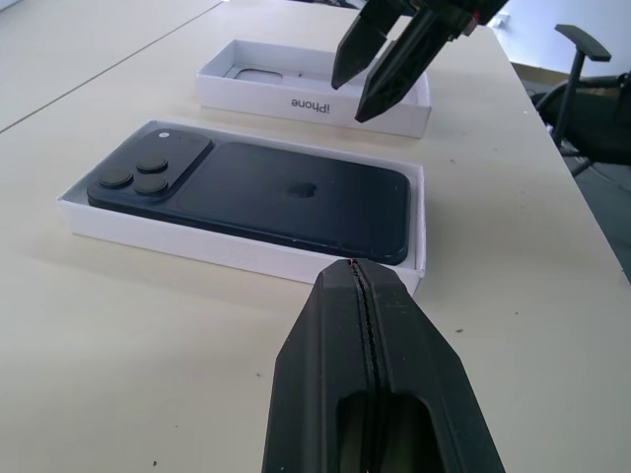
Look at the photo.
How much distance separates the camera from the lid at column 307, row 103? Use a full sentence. The camera depth at the lid at column 307, row 103 is 0.305 m.
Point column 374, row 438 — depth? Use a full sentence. Along the camera's viewing axis, point column 374, row 438 is 0.060 m out.
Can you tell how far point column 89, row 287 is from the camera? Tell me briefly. Point column 89, row 287 sits 0.175 m from the camera.
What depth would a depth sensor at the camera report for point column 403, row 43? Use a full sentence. The z-distance from the camera to point column 403, row 43 is 0.223 m.
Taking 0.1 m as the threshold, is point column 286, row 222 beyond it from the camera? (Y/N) Y.
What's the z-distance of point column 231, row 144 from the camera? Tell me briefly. The camera depth at point column 231, row 144 is 0.232 m.
